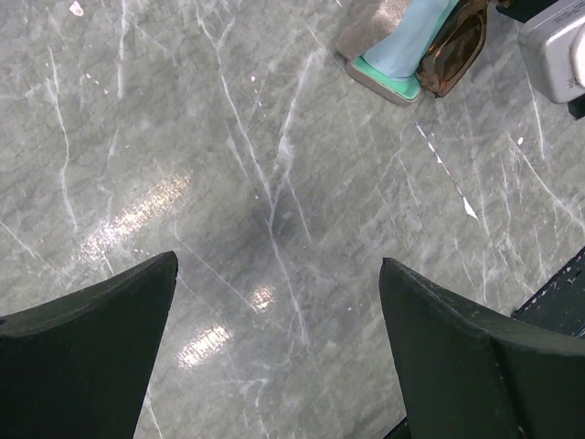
1. How far is the case seen at (384, 78) from where the picture was taken?
30.4 centimeters
2. Does the end effector have to travel left to line up with the case seen at (384, 78)? (yes/no)
no
